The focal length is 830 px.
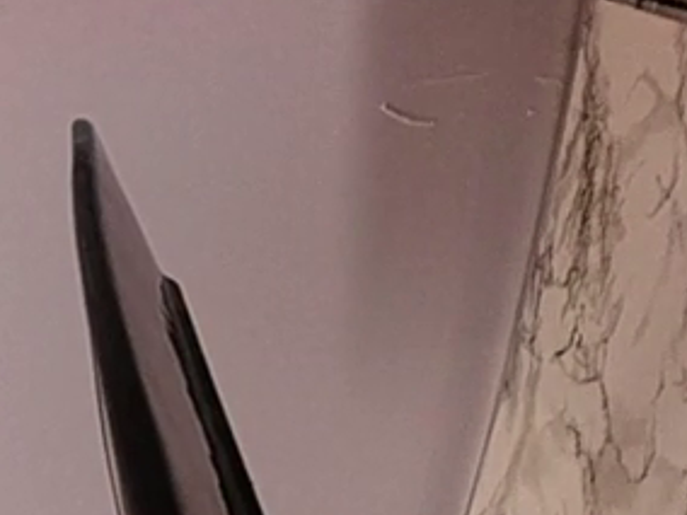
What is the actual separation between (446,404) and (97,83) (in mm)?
297

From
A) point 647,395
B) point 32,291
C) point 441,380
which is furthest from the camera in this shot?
point 441,380

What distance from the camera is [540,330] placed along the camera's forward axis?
469mm

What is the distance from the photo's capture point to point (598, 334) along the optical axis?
0.415 m

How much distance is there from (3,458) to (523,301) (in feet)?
1.081

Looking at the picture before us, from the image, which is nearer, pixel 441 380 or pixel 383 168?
pixel 383 168

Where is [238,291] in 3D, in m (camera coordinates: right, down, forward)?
(-0.060, 0.019, 0.470)

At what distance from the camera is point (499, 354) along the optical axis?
521 millimetres

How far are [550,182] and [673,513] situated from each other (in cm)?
20.1

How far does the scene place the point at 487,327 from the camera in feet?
1.710

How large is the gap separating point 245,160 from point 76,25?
0.115 m

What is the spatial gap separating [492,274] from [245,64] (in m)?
0.198

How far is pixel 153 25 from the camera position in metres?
0.403

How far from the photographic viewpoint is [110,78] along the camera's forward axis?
407mm

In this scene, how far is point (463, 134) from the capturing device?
46.8 cm

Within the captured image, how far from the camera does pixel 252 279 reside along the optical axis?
46.9 centimetres

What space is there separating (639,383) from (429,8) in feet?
0.726

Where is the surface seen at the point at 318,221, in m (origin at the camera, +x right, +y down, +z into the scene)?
(-0.014, -0.020, 0.467)

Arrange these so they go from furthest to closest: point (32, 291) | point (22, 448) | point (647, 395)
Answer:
point (22, 448), point (32, 291), point (647, 395)

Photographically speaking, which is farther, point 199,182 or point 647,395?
point 199,182

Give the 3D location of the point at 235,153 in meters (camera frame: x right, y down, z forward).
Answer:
(-0.057, -0.056, 0.440)

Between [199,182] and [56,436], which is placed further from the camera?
[56,436]

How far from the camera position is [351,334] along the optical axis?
1.639 ft
